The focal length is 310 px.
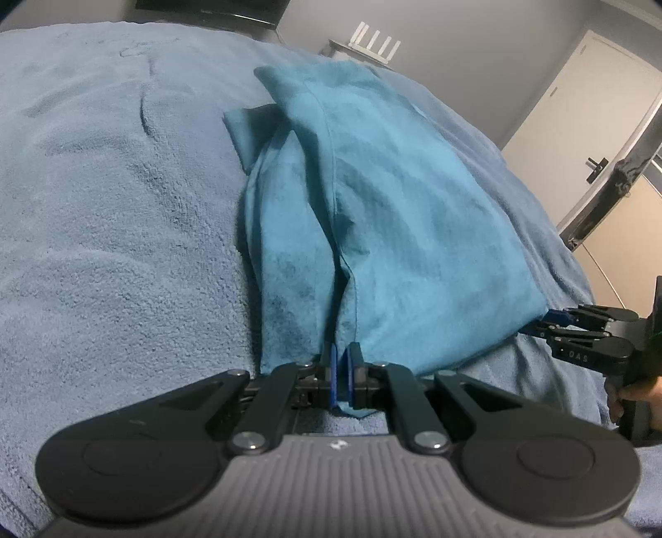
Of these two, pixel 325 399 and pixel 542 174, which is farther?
pixel 542 174

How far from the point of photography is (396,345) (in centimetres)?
16.6

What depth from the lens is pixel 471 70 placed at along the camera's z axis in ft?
5.524

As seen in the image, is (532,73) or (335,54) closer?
(335,54)

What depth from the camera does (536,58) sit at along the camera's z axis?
162.4 cm

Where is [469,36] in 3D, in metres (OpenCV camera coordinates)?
(0.861, -1.606, 1.459)

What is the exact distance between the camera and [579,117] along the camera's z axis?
64.74 inches

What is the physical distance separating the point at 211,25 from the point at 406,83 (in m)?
1.048

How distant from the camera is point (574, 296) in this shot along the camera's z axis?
48.5cm

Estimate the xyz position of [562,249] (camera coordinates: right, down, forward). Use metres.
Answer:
(0.485, -0.063, 0.550)

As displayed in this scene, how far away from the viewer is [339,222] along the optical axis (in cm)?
18.4

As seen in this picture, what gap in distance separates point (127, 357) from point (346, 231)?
0.143 metres

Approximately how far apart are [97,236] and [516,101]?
111.53 inches

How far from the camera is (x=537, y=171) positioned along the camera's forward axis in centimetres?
204.0

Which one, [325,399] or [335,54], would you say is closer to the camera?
[325,399]

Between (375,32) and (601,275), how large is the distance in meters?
1.805

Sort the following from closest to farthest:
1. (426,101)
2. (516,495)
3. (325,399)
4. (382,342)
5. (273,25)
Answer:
(516,495) < (325,399) < (382,342) < (426,101) < (273,25)

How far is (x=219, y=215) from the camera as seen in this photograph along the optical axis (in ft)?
0.713

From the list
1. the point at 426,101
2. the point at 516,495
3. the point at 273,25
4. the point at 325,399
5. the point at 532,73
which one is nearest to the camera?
the point at 516,495

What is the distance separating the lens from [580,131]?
64.84 inches

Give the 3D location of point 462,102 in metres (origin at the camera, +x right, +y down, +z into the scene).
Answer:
(0.906, -1.295, 1.905)

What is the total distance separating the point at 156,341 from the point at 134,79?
0.369m

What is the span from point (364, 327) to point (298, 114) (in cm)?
19.9
